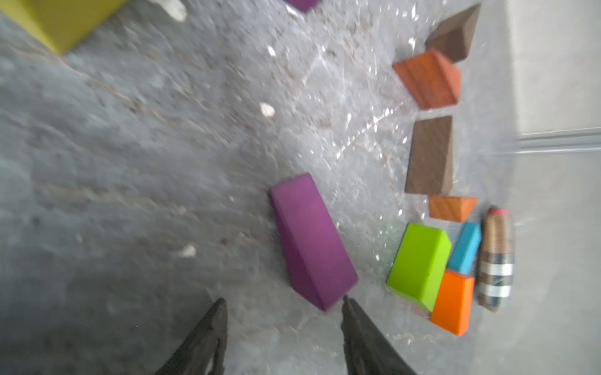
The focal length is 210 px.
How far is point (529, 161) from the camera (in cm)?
55.6
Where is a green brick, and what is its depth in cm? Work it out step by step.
Pixel: (422, 257)
Edge pixels: (408, 300), (432, 227)
Apparent size = √((432 − 408)² + (300 − 227)²) = 77 px
True size ≈ 6.2 cm
Distance from the camera = focal length × true size ÷ apparent size = 210 × 6.2 ÷ 77 = 16.9 cm
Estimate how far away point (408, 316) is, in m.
0.219
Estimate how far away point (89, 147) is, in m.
0.068
